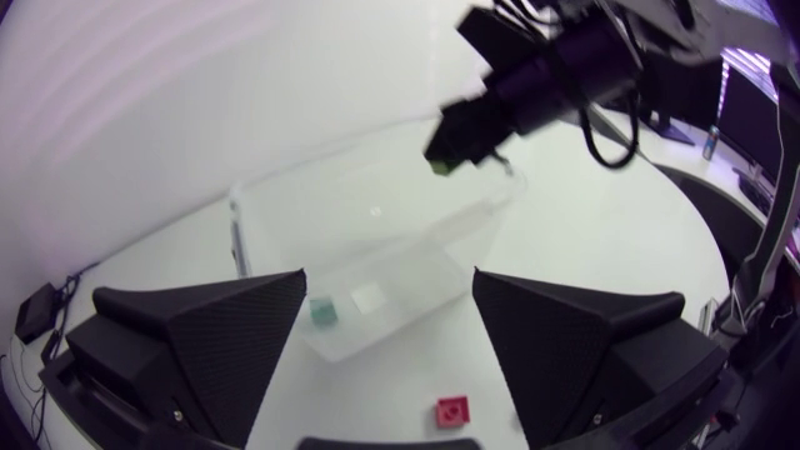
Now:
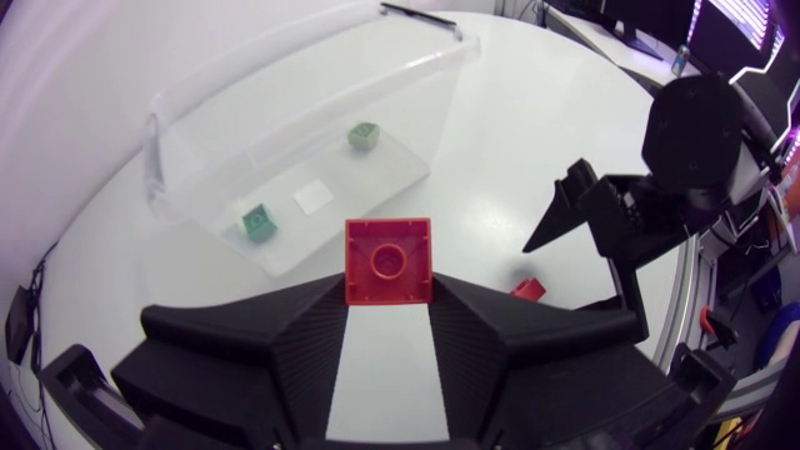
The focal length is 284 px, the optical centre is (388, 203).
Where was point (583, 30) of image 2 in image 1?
[621, 126]
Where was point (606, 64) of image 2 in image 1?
[642, 163]
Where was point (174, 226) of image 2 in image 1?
hidden
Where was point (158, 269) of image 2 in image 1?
hidden
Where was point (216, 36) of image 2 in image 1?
[285, 121]
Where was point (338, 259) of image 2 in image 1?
[386, 359]
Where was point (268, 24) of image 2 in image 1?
[333, 116]
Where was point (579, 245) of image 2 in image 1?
hidden
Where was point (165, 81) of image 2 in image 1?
[232, 153]
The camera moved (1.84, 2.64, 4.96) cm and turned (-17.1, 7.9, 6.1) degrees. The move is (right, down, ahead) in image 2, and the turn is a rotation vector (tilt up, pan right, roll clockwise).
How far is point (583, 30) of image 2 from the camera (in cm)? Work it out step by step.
In image 1: (621, 126)
Lens distortion: too large to triangulate
Estimated depth ≈ 77.4 cm
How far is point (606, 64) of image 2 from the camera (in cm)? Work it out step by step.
In image 1: (642, 163)
Lens distortion: too large to triangulate
Estimated depth ≈ 58.7 cm
